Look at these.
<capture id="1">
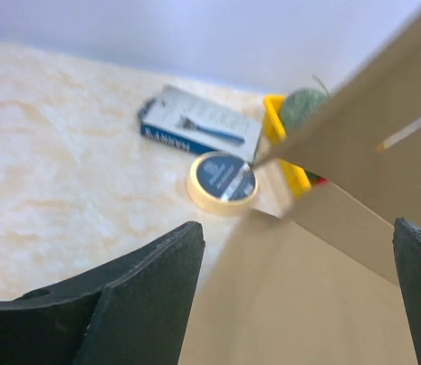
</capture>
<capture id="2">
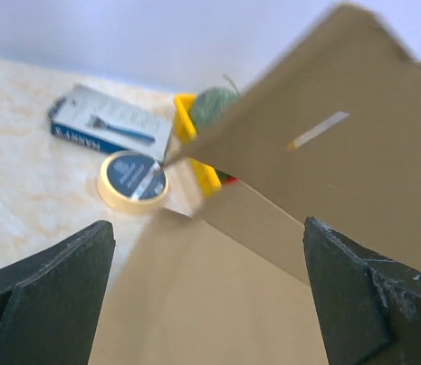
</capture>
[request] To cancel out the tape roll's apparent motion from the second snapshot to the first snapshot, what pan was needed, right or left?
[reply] Right.
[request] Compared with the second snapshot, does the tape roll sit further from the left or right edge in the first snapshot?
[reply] Left.
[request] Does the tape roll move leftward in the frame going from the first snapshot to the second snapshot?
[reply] Yes.
